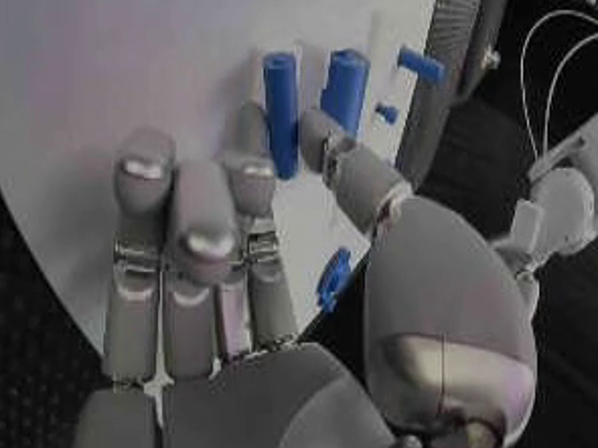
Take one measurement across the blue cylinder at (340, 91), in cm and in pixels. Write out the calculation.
Actual span: about 2.3 cm
Edge pixels: (324, 88), (364, 96)
Span in the image = sqrt((364 - 324)^2 + (96 - 88)^2) = 41 px
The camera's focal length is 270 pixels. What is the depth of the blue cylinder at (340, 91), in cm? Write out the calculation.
Depth = focal length * actual span / span in the image = 270 * 2.3 / 41 = 15.1 cm
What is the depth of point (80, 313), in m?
0.097
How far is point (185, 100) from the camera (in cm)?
10.4
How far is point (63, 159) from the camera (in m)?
0.074
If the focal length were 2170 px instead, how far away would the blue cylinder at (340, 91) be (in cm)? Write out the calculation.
Depth = focal length * actual span / span in the image = 2170 * 2.3 / 41 = 121.7 cm
